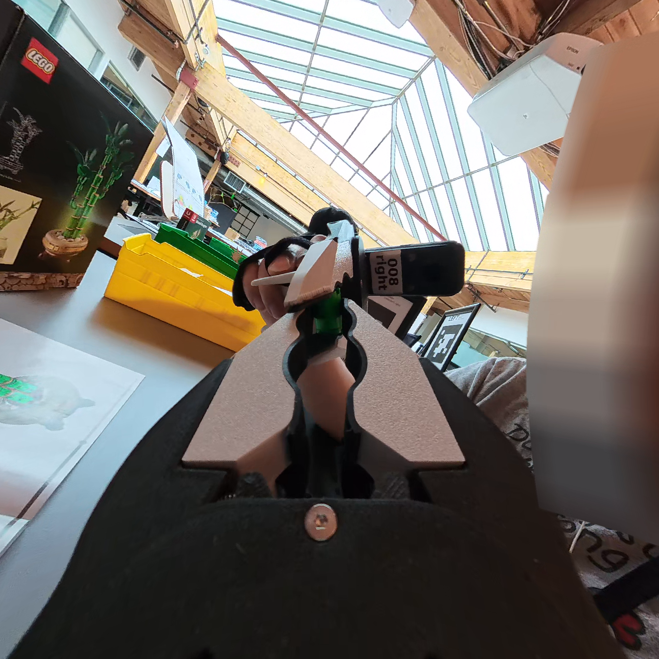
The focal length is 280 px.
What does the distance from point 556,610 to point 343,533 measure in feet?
0.106

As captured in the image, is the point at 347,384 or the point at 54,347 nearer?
the point at 54,347

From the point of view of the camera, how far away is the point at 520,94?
5.662 ft

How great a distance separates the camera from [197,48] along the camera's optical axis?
187.24 inches

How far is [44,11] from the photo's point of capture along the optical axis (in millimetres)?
3838

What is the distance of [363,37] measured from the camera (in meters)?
4.496

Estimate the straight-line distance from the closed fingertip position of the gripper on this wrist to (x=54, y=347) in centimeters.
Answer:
32.4

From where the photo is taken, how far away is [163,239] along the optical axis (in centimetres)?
75.2

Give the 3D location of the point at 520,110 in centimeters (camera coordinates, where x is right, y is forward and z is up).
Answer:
(125.3, 181.7, 143.8)

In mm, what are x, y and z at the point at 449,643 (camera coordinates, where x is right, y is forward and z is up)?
(16, 38, -43)

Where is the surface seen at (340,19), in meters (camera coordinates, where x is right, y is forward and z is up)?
(0.170, 4.348, 4.877)

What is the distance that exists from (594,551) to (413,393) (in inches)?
12.53

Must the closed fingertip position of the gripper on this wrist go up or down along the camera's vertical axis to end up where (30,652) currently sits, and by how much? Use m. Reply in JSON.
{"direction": "down", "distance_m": 0.061}

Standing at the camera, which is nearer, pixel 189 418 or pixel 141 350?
pixel 189 418

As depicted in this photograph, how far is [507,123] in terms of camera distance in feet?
6.408

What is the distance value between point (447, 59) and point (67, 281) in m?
2.916

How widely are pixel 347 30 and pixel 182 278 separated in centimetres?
620.8

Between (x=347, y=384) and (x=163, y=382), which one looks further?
(x=347, y=384)

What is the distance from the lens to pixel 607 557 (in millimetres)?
236

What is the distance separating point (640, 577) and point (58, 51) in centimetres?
66.2

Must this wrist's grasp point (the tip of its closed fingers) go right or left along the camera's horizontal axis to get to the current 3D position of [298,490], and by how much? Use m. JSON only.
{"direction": "left", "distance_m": 0.034}

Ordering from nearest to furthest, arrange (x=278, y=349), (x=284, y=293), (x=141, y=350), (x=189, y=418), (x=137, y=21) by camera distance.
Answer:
(x=189, y=418), (x=278, y=349), (x=284, y=293), (x=141, y=350), (x=137, y=21)

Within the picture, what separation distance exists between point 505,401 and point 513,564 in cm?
37.2

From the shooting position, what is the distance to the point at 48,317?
13.05 inches

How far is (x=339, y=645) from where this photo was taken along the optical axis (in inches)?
1.49

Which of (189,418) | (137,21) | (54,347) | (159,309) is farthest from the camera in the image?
(137,21)

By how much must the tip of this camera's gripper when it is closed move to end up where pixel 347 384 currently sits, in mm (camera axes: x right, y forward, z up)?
(28, 257, -97)
